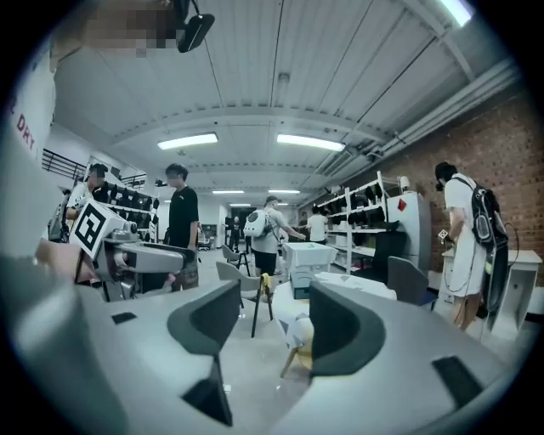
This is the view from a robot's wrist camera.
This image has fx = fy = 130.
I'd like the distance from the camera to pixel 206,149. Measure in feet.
About 8.5 ft from the camera.
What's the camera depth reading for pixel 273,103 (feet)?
About 5.0 ft.
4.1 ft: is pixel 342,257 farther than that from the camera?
yes
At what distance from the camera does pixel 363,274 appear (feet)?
Its depth is about 4.7 ft.
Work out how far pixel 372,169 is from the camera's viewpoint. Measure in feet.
Pixel 372,169 sits about 8.3 ft away.
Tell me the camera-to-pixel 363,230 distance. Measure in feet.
It's about 7.3 ft away.
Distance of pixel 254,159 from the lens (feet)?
It's 10.5 ft away.
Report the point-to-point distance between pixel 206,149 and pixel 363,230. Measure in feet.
Somewhere around 12.7 ft.
